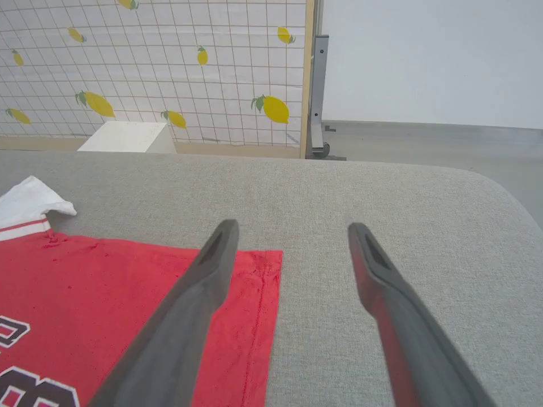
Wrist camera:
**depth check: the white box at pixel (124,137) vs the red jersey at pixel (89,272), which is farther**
white box

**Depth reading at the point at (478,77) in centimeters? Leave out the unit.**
91.1

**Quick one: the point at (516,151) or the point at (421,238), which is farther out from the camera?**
point at (516,151)

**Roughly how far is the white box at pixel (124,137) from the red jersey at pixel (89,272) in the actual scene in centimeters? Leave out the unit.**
74.2

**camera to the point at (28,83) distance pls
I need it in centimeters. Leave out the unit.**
92.2

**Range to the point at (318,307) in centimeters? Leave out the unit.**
26.2

